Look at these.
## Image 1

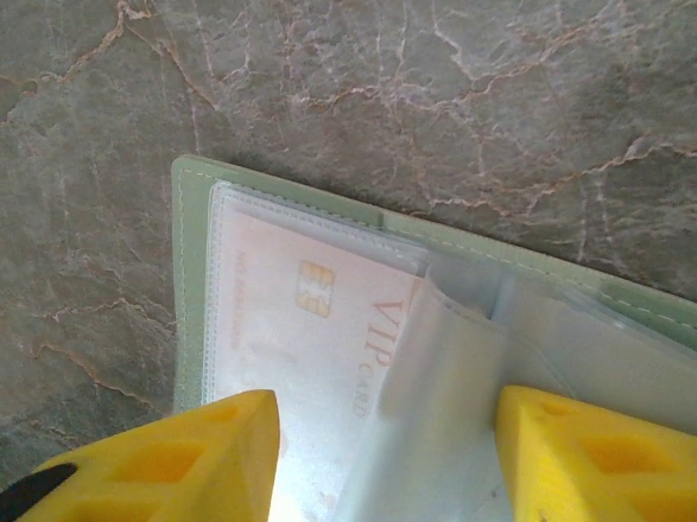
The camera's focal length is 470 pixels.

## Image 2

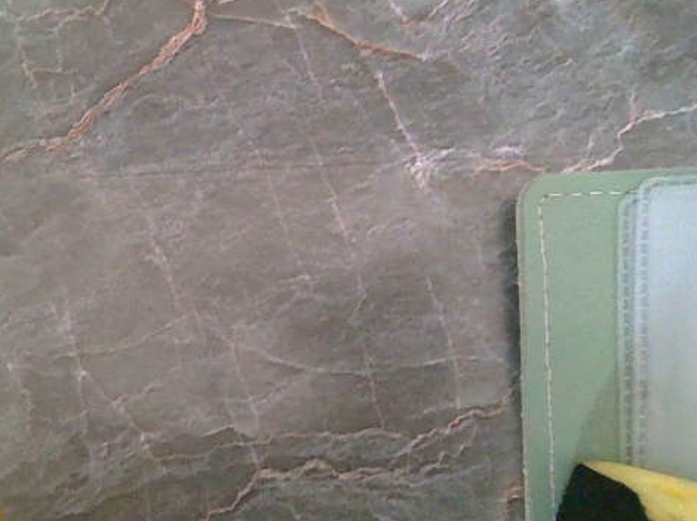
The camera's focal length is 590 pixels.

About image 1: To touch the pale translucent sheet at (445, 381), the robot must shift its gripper 0.012 meters to the right, 0.006 meters up and 0.001 meters forward.
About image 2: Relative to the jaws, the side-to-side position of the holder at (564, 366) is 0.047 meters to the right.
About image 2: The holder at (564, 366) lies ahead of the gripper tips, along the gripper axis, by 0.012 meters.
